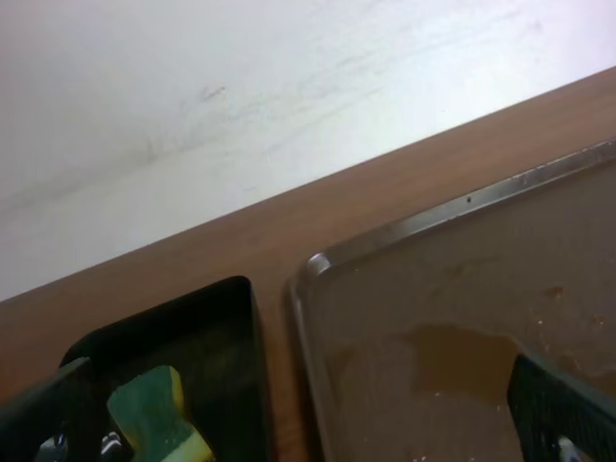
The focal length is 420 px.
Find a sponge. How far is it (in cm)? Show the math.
Pixel: (145, 403)
Opposite edges: (127, 438), (184, 414)
Apparent size = sqrt((184 - 127)^2 + (438 - 414)^2) = 62 px
True size: about 4.2 cm
Depth = focal length * true size / apparent size = 420 * 4.2 / 62 = 28.5 cm
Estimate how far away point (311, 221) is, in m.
0.53
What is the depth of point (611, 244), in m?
0.32
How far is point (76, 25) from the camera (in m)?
0.50
